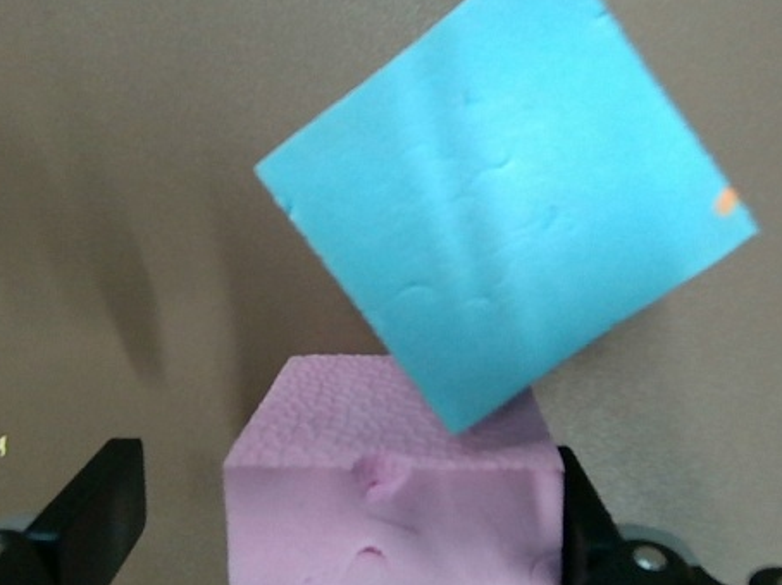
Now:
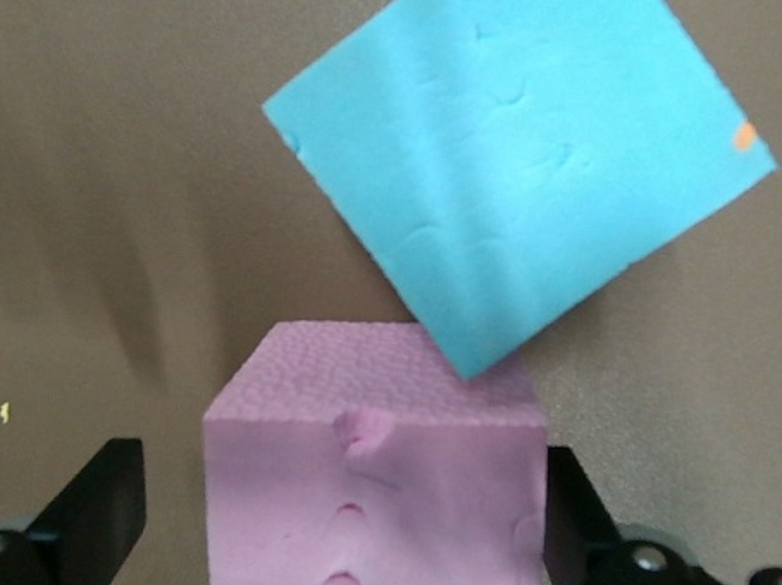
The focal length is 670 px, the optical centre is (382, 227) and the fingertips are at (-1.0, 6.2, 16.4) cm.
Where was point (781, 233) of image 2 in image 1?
[768, 276]
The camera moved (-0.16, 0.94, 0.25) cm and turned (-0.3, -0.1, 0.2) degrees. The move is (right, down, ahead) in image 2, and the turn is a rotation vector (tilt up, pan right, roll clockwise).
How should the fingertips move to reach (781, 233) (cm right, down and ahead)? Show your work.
Same point in image 1: (768, 276)
Lens distortion: small
Without the rotation = (768, 276) rotated by (0.3, 0.1, -0.2) degrees = (770, 271)
Shift in y = 271 − 233 = 38 px
Pixels from centre = 271 − 227 = 44 px
Depth = (focal length × move down − pixels from centre × move ahead) / shift = (670 × 0.94 − 44 × 0.25) / 38 = (629.8 − 11) / 38 = 618.8 / 38 = 16.3 cm
Right of the camera = (x − centre x) × depth / focal length = (781 − 382) × 16.3 / 670 = 9.7 cm
Down from the camera = (y − centre y) × depth / focal length = (233 − 227) × 16.3 / 670 = 0.1 cm
From the fingertips = (right, down, depth) − fingertips = (9.7, 0.1, 16.3) − (-1.0, 6.2, 16.4) = (10.7, -6.1, -0.1) cm
Between the fingers? no
